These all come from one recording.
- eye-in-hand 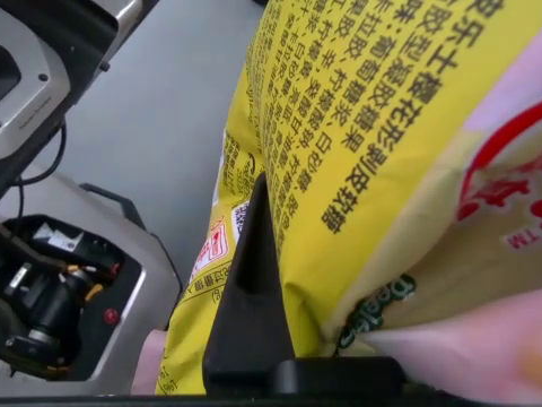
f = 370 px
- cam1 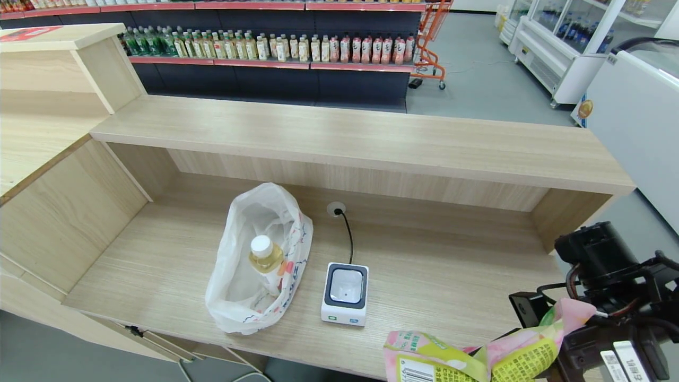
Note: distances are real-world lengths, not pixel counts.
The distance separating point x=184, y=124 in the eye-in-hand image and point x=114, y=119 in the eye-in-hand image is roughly 9.3 in.
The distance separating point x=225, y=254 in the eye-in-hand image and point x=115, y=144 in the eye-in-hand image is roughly 47.0 in.
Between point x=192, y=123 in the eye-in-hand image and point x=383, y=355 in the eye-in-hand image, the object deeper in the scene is point x=192, y=123 in the eye-in-hand image.
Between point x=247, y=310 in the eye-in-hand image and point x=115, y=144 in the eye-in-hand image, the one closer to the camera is point x=247, y=310 in the eye-in-hand image.
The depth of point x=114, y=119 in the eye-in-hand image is 48.0 in.
